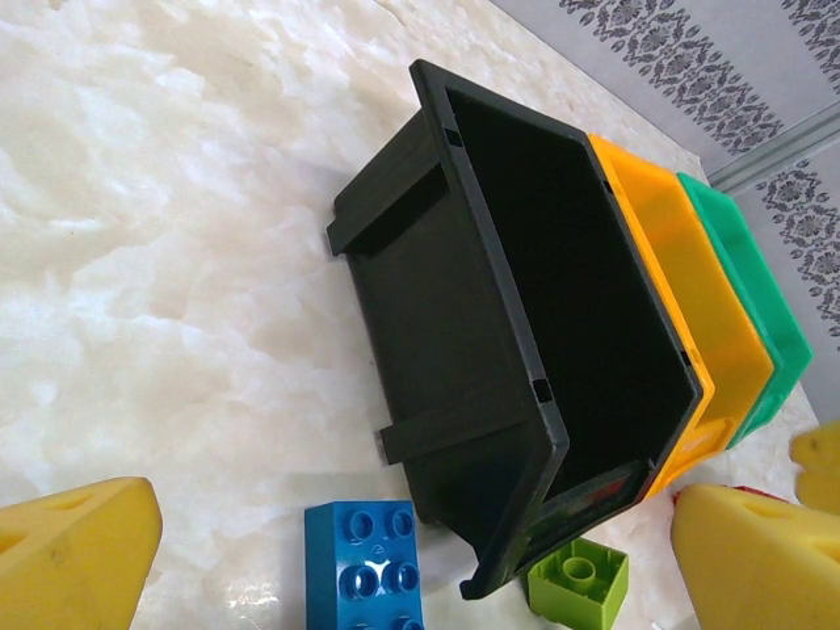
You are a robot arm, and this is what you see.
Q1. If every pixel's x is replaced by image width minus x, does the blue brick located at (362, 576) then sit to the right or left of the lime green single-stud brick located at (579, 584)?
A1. Right

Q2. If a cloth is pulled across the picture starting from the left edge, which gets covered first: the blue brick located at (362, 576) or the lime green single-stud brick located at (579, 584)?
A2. The blue brick

